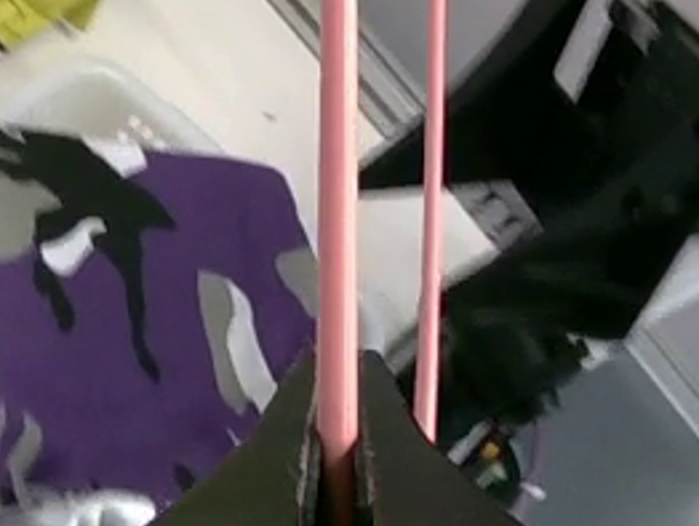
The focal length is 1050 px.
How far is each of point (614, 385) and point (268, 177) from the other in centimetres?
48.8

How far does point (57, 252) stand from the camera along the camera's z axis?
1.529 ft

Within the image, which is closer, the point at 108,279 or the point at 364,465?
the point at 364,465

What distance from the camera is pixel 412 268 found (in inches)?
33.86

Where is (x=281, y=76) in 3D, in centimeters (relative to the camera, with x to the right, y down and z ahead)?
(-5.8, -15.9, 88.7)

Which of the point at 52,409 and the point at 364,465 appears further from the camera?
the point at 52,409

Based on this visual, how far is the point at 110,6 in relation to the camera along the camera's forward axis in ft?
2.665

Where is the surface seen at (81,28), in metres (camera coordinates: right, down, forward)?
(-0.199, -0.174, 0.768)

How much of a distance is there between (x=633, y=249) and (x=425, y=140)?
9.1cm

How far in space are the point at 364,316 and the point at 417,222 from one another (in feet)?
0.409

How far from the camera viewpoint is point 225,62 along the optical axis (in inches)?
33.73

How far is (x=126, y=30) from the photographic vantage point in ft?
2.654

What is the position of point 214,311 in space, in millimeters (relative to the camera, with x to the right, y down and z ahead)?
(-69, 24, 533)

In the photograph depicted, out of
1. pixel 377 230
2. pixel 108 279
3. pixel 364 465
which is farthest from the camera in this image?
pixel 377 230

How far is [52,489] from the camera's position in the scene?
41.8 cm

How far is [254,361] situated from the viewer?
0.537 metres

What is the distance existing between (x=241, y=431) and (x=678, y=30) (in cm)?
27.5

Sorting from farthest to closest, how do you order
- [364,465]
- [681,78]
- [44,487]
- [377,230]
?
1. [377,230]
2. [44,487]
3. [681,78]
4. [364,465]

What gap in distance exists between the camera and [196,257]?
531mm

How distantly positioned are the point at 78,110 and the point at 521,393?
328 mm

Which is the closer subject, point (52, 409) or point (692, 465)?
point (52, 409)

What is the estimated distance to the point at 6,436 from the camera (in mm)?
390

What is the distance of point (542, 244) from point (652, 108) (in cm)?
6.7
